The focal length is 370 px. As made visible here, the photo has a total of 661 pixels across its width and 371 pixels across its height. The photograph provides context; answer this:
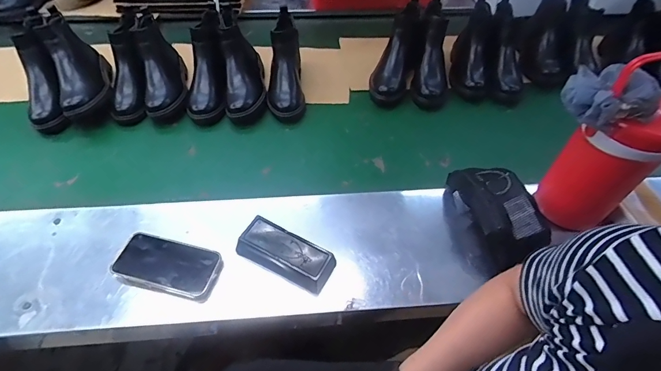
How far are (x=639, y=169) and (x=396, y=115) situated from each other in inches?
19.16

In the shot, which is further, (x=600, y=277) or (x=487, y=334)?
(x=487, y=334)

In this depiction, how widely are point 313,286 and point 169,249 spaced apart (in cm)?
25.0

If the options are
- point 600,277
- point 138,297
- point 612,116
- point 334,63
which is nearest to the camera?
point 600,277

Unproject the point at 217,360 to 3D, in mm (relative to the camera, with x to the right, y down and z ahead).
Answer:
(-270, 419, 896)

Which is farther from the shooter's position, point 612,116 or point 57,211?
point 57,211

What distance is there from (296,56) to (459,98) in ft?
1.37

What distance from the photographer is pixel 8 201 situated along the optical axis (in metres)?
0.71

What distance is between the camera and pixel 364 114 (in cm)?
89.5

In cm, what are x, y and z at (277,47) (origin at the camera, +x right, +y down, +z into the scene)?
(-12.3, -32.2, 87.3)

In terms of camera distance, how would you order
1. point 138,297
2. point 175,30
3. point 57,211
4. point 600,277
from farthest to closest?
1. point 175,30
2. point 57,211
3. point 138,297
4. point 600,277

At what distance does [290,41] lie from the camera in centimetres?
86.8

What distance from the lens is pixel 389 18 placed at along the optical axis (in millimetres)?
1086

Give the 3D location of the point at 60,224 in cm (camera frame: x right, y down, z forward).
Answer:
(-48.4, 7.0, 67.1)

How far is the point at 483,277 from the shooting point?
61.5cm

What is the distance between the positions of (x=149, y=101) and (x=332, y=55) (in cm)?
47.9

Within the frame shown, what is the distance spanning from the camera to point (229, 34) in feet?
2.84

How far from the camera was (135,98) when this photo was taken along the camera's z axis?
0.86 meters

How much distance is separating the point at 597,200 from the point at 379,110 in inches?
19.16

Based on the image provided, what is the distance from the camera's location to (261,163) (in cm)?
79.4

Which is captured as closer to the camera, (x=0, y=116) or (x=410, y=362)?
(x=410, y=362)

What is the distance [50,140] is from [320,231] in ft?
2.11

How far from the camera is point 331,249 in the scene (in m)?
0.65
